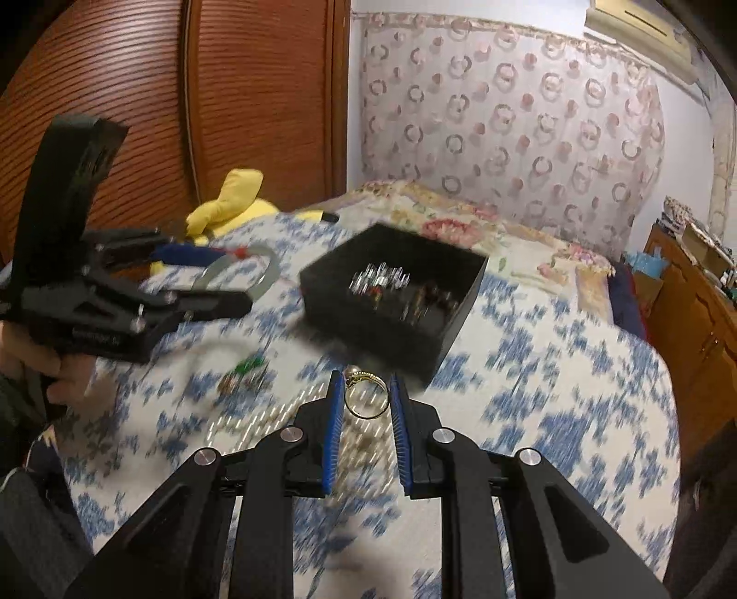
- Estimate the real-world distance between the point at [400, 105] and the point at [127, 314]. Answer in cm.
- about 227.0 centimeters
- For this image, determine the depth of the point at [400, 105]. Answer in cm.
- about 171.7 centimeters
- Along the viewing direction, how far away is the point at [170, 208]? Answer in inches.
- about 28.0 inches
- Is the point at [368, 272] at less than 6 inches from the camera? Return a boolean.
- false
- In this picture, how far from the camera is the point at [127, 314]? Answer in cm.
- about 8.7 centimeters
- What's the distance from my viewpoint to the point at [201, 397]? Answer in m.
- about 0.196 meters
